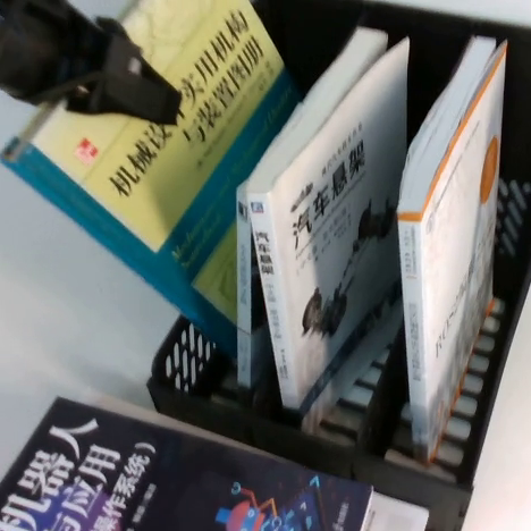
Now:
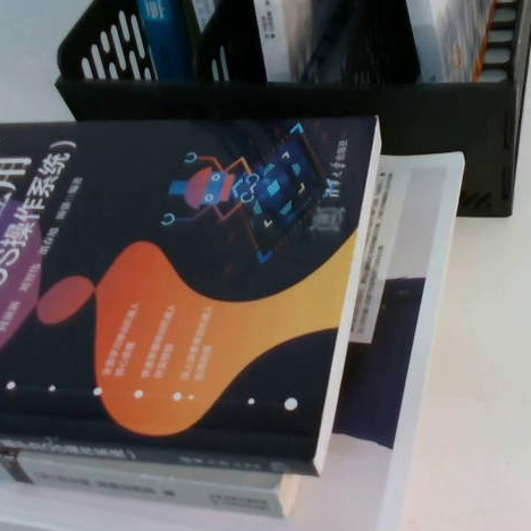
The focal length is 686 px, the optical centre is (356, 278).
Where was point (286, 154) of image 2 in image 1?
[303, 505]
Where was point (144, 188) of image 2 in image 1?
[199, 509]
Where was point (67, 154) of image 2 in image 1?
[147, 458]
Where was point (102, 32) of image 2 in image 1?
[187, 333]
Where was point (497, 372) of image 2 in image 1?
out of view
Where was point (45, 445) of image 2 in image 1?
out of view
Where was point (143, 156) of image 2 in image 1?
[202, 476]
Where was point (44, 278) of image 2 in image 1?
out of view
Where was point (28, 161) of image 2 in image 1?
[118, 456]
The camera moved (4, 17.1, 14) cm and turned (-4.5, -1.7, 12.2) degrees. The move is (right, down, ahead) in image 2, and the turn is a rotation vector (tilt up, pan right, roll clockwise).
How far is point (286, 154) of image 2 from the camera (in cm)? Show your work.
Match in image 1: (303, 505)
Lens distortion: small
Corrected for the turn = (303, 505) rotated by (4.5, 1.7, -12.2) degrees = (367, 451)
Disparity in y = 451 - 154 = 297 px
Pixels from centre = 451 - 278 = 173 px
Depth = (focal length * move down - pixels from centre * move ahead) / disparity = (686 * 17.1 - 173 * 14) / 297 = (11730.6 - 2422) / 297 = 9308.6 / 297 = 31.3 cm
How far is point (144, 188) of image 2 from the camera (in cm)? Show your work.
Match in image 1: (199, 509)
Lens distortion: small
Corrected for the turn = (199, 509) rotated by (4.5, 1.7, -12.2) degrees = (269, 475)
Disparity in y = 475 - 188 = 287 px
Pixels from centre = 475 - 278 = 197 px
Depth = (focal length * move down - pixels from centre * move ahead) / disparity = (686 * 17.1 - 197 * 14) / 287 = (11730.6 - 2758) / 287 = 8972.6 / 287 = 31.3 cm
